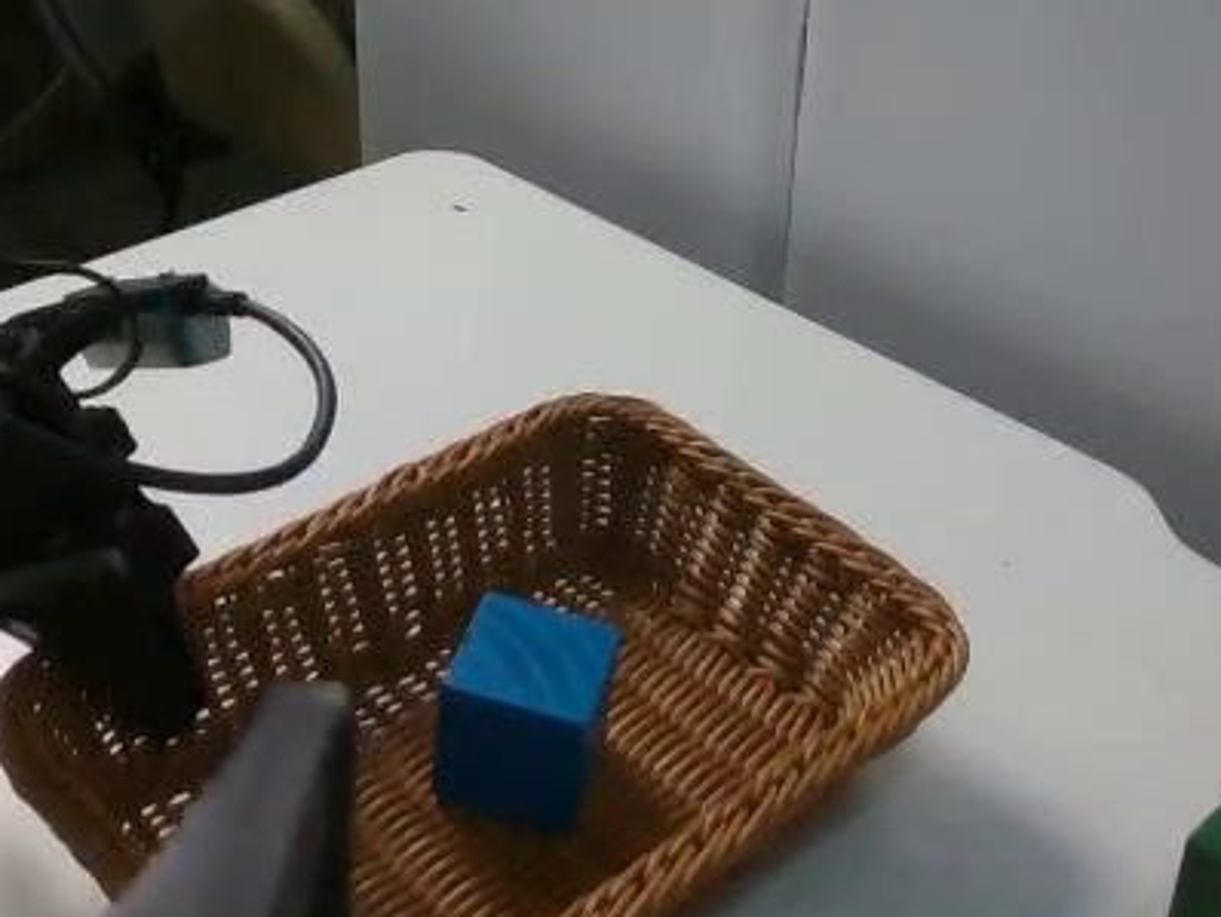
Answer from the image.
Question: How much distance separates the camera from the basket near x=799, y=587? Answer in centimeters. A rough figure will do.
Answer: 69 cm

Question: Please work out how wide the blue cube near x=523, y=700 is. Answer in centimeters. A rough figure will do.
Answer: 5 cm

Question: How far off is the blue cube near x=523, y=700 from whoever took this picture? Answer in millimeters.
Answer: 609 mm

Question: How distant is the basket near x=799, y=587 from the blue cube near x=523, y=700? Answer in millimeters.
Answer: 134 mm

